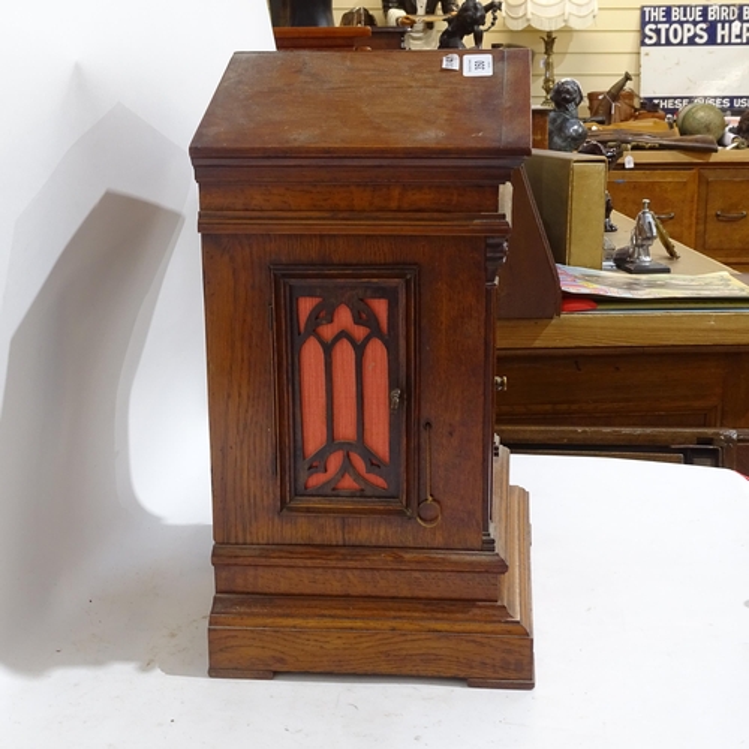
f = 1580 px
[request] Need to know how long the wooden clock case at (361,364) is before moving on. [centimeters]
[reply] 47.9 cm.
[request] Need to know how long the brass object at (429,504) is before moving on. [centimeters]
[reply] 8.3 cm.
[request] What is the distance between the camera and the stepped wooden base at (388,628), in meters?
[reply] Maybe 1.250 m.
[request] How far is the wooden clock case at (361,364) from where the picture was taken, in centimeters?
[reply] Looks like 122.6 cm.
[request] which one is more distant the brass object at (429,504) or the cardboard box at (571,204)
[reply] That's the cardboard box.
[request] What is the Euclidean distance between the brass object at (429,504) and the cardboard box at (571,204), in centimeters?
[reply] About 109.5 cm apart.
